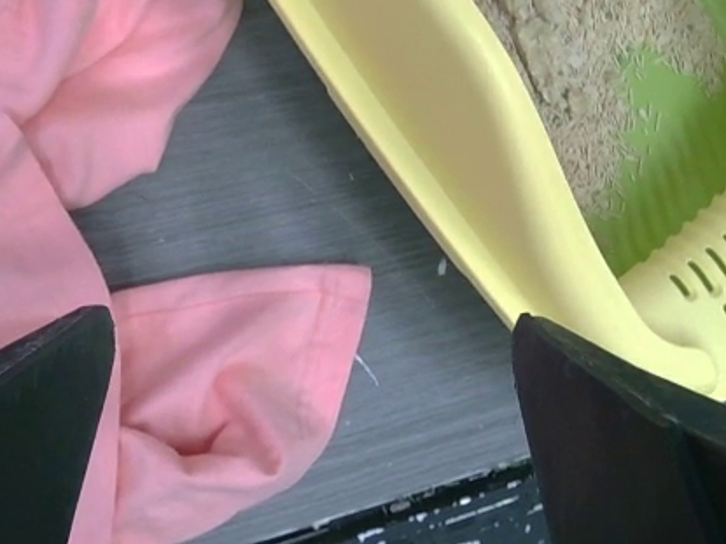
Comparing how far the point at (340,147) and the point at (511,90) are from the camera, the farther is the point at (340,147).
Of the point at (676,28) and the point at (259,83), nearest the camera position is the point at (259,83).
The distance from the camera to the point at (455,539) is 38.4 centimetres.
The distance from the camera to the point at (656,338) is 29.7 centimetres.
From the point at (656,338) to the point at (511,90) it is 13.1 centimetres.
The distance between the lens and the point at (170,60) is 33.1 centimetres.
